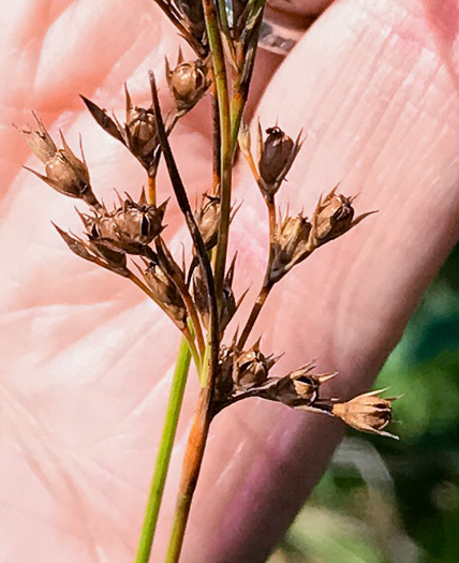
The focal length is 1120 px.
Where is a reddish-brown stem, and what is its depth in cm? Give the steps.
Location: (267, 281)
Opposite edges: (241, 349), (274, 196)
Size in the image = sqrt((274 - 241)**2 + (349 - 196)**2) = 157 px
Actual size ~ 1.4 cm
Distance = focal length * actual size / size in the image = 1120 * 1.4 / 157 = 10.0 cm
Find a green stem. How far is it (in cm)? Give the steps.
Location: (163, 454)
Opposite edges: (142, 561), (184, 340)
Size in the image = sqrt((184 - 142)**2 + (561 - 340)**2) = 225 px
Actual size ~ 2.2 cm
Distance = focal length * actual size / size in the image = 1120 * 2.2 / 225 = 11.0 cm
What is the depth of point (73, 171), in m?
0.100
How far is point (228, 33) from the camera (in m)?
0.098
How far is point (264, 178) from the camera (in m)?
0.102
